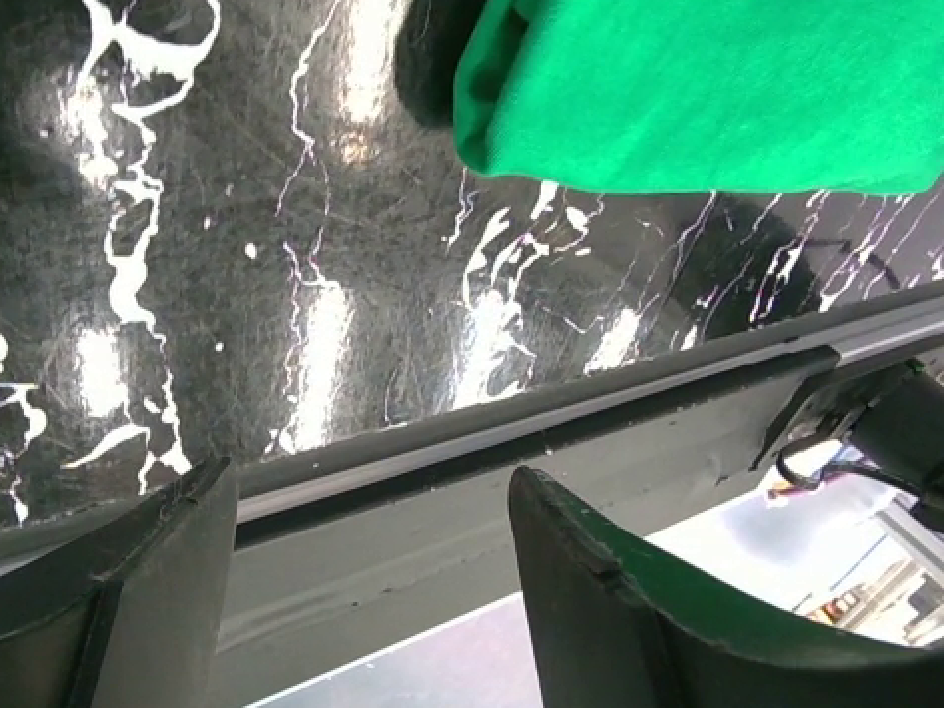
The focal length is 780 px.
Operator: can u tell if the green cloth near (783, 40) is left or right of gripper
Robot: right
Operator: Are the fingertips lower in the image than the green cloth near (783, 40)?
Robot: yes
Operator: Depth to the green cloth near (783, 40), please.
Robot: 19.0 cm
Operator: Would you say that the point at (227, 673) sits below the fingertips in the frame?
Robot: yes
